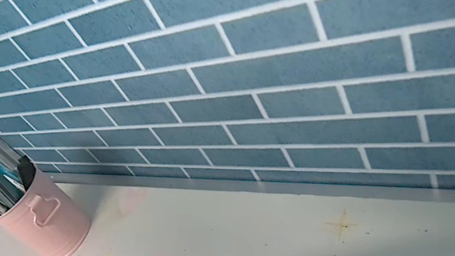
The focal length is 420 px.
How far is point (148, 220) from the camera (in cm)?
59.9
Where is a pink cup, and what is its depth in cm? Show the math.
Location: (48, 221)
Edges: (20, 199), (77, 248)
Apparent span = √((77 − 20)² + (248 − 199)²) = 75 px
True span ≈ 11.2 cm
Depth = focal length × true span / apparent span = 420 × 11.2 / 75 = 62.7 cm
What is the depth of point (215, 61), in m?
0.426
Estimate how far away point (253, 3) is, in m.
0.354
